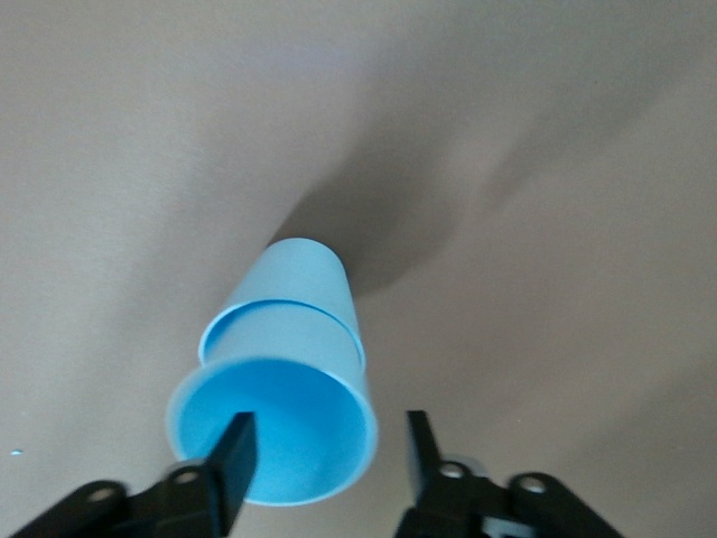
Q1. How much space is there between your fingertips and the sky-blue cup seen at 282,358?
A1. 4.0 centimetres.

